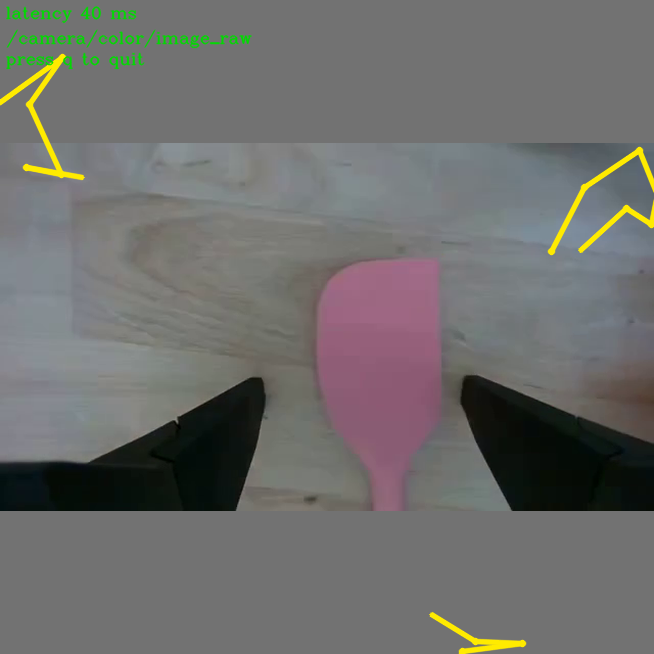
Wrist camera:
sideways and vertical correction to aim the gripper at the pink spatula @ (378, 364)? right 4mm / up 15mm
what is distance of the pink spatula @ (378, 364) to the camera 93mm
